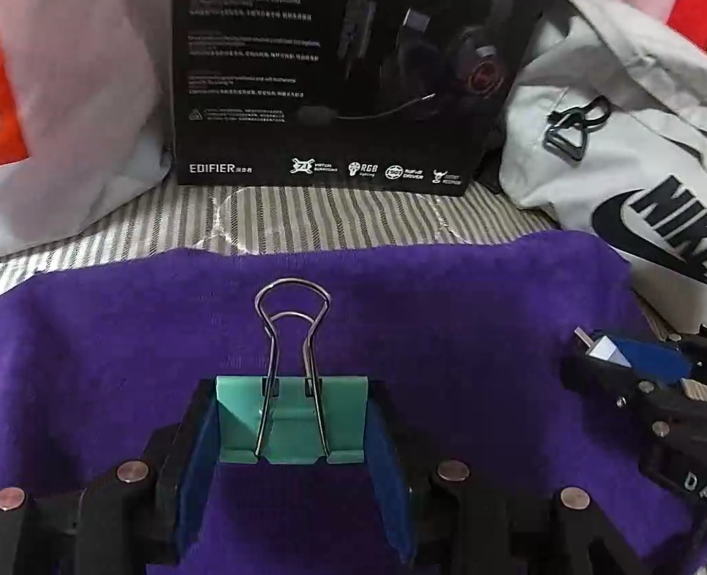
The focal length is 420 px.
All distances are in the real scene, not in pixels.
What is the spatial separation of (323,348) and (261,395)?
0.291 ft

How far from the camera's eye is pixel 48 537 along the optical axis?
54mm

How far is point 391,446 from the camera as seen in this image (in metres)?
0.086

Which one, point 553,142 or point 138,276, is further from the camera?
point 553,142

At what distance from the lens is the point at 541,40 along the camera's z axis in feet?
0.762

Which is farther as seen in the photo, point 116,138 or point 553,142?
point 553,142

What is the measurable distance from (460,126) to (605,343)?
0.165 meters

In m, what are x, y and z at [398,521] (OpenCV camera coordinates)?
(0.010, 0.045, 0.073)

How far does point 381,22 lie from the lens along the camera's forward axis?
0.636 feet

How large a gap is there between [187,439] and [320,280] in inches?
4.57

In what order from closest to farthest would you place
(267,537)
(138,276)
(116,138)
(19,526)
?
(19,526) < (267,537) < (138,276) < (116,138)

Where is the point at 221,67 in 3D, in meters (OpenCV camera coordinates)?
(-0.068, -0.119, 0.195)

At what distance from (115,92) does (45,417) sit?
155 millimetres

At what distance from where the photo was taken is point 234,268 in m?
0.175

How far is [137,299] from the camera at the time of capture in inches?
6.31

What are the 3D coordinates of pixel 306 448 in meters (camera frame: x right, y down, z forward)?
(-0.012, 0.044, 0.108)

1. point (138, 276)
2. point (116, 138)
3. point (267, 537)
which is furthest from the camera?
point (116, 138)

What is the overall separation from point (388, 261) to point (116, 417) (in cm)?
14.1

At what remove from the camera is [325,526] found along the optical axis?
14.5cm

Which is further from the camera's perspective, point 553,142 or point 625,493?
point 553,142

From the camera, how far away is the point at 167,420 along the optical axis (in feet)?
0.506

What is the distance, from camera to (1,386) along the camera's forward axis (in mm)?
115

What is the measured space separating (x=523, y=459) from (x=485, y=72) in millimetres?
220
